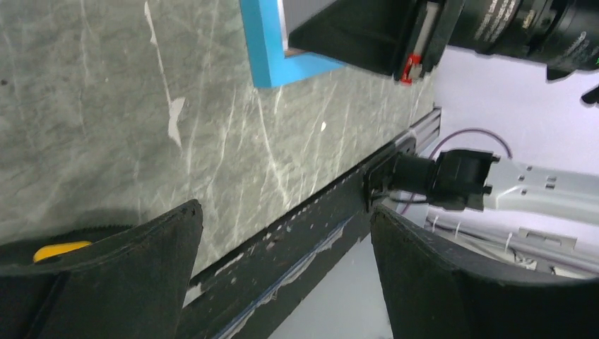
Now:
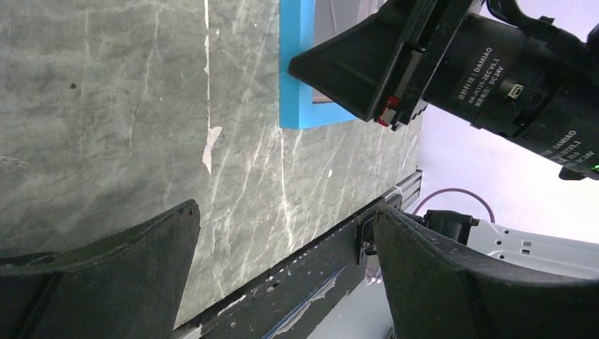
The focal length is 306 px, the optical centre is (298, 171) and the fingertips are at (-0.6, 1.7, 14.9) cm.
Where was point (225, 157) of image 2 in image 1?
[195, 128]
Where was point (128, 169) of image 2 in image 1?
[87, 154]
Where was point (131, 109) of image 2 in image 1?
[75, 95]
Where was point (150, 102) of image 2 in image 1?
[96, 85]
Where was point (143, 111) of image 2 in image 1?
[89, 95]
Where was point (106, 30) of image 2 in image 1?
[23, 16]
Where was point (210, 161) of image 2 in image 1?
[177, 134]
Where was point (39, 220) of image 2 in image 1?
[8, 213]
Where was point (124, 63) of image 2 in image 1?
[55, 50]
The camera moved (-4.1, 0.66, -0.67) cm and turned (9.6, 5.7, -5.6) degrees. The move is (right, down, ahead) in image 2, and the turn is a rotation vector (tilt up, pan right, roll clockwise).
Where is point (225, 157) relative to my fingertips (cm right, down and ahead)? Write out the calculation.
Same point in image 1: (195, 128)
Lens distortion: small
Corrected for the turn = (195, 128) rotated by (-9.6, -5.7, 5.6) degrees = (164, 167)
Disparity in x = 164 - 225 = -61 px
Pixels from centre = 164 - 298 = -134 px
Depth = (focal length * move right - pixels from centre * move ahead) / disparity = (306 * (-4.1) - (-134) * (-0.67)) / (-61) = (-1254.6 - 89.78) / (-61) = -1344.38 / (-61) = 22.0 cm
Right of the camera = (x - centre x) * depth / focal length = (225 - 298) * 22.0 / 306 = -5.2 cm
Down from the camera = (y - centre y) * depth / focal length = (157 - 171) * 22.0 / 306 = -1.0 cm
From the fingertips = (right, down, depth) - fingertips = (-5.2, -1.0, 22.0) - (-0.6, 1.7, 14.9) = (-4.6, -2.7, 7.1) cm
Between the fingers? no
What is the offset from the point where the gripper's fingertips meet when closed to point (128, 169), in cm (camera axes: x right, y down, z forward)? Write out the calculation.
Same point in image 1: (87, 154)
Lens distortion: small
Corrected for the turn = (87, 154) rotated by (-9.6, -5.7, 5.6) degrees = (39, 182)
Disparity in x = 39 - 128 = -89 px
Pixels from centre = 39 - 298 = -259 px
Depth = (focal length * move right - pixels from centre * move ahead) / disparity = (306 * (-4.1) - (-259) * (-0.67)) / (-89) = (-1254.6 - 173.53) / (-89) = -1428.13 / (-89) = 16.0 cm
Right of the camera = (x - centre x) * depth / focal length = (128 - 298) * 16.0 / 306 = -8.9 cm
Down from the camera = (y - centre y) * depth / focal length = (169 - 171) * 16.0 / 306 = -0.1 cm
From the fingertips = (right, down, depth) - fingertips = (-8.9, -0.1, 16.0) - (-0.6, 1.7, 14.9) = (-8.3, -1.8, 1.1) cm
Between the fingers? no
